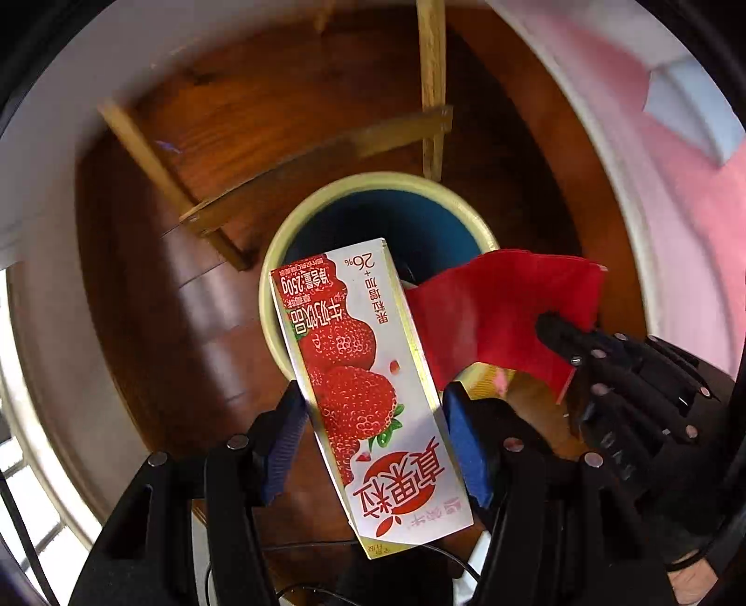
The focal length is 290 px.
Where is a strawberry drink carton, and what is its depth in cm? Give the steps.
Pixel: (369, 390)
Edge pixels: (311, 418), (431, 378)
Size in the image = √((431 - 311)² + (418 - 378)²) = 126 px
Physical size ≈ 4.8 cm
Distance = focal length · physical size / size in the image = 290 · 4.8 / 126 = 11.0 cm
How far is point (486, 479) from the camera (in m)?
0.067
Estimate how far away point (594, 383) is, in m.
0.089
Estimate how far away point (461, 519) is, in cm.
9.5
